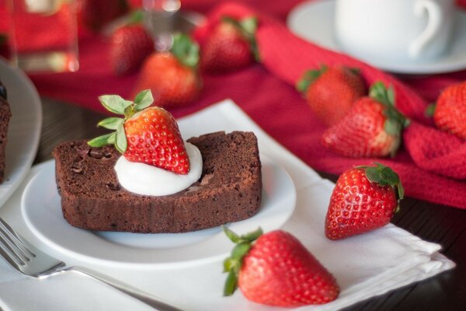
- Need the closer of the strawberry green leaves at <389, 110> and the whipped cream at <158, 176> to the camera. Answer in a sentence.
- Of the two, the strawberry green leaves at <389, 110> and the whipped cream at <158, 176>, the one nearest the camera is the whipped cream.
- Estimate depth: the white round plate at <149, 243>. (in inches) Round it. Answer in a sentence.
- Along the camera's viewing axis, the white round plate at <149, 243> is 23 inches out.
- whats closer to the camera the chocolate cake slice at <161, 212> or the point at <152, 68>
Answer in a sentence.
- Between the chocolate cake slice at <161, 212> and the point at <152, 68>, the one closer to the camera is the chocolate cake slice at <161, 212>.
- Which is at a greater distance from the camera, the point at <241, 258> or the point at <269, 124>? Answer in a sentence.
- In terms of distance to the camera, between the point at <241, 258> and the point at <269, 124> the larger belongs to the point at <269, 124>.
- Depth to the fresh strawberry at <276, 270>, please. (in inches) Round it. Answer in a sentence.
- The range from the camera to the fresh strawberry at <276, 270> is 20 inches.
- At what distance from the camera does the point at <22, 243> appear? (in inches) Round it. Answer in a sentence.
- Measured from the camera, the point at <22, 243> is 22 inches away.
